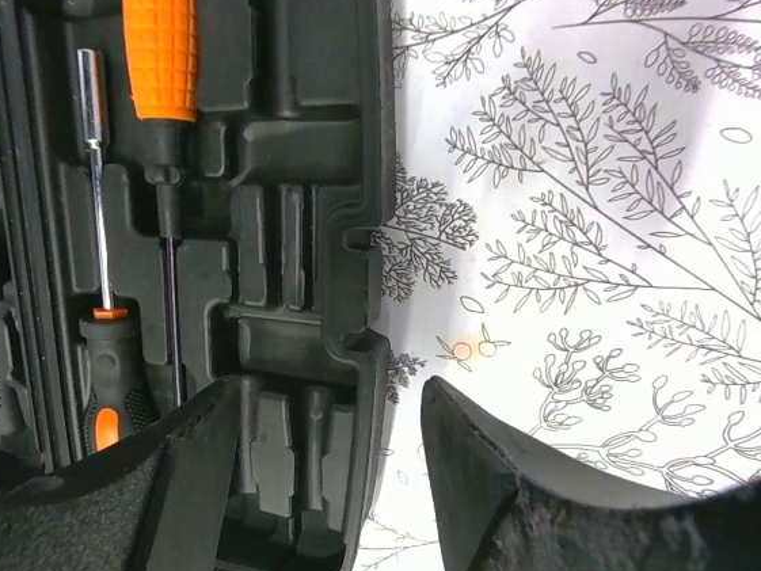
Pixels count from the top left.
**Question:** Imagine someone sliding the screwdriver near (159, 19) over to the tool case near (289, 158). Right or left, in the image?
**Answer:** right

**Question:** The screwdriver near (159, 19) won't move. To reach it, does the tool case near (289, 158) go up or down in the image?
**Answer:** up

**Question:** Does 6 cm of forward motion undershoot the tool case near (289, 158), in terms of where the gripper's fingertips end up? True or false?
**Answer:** True

